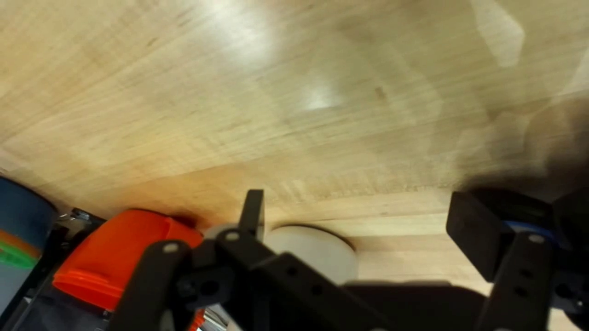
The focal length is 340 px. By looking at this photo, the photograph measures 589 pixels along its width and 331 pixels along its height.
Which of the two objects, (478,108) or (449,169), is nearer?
(478,108)

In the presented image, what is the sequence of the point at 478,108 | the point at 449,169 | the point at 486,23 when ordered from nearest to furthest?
the point at 486,23, the point at 478,108, the point at 449,169

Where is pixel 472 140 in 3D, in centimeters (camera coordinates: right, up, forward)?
(8.3, 1.2, 15.8)

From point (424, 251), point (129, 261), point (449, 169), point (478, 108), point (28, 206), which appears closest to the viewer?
point (478, 108)

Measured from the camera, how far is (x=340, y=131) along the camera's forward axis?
17.5 centimetres

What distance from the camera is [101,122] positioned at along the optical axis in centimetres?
22.4

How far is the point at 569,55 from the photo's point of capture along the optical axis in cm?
11.8

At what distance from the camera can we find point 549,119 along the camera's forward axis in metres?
0.140

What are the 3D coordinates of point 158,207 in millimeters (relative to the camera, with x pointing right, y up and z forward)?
(-128, -39, 316)

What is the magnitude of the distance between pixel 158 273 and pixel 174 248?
0.011 meters

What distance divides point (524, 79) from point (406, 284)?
0.304 feet

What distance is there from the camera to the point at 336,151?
18.8cm

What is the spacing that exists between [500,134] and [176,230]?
24.4cm

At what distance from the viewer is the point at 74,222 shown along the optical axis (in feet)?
1.392

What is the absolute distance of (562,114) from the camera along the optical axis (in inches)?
5.37

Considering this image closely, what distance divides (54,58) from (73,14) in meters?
0.042

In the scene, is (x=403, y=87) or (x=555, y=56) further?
(x=403, y=87)

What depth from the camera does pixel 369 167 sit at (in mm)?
192

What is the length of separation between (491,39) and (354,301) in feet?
0.343

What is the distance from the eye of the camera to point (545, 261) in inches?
3.94

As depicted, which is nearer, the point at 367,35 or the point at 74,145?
the point at 367,35

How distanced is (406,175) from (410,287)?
104 millimetres

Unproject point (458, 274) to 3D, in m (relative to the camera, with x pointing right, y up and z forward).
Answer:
(0.129, -0.086, 0.267)
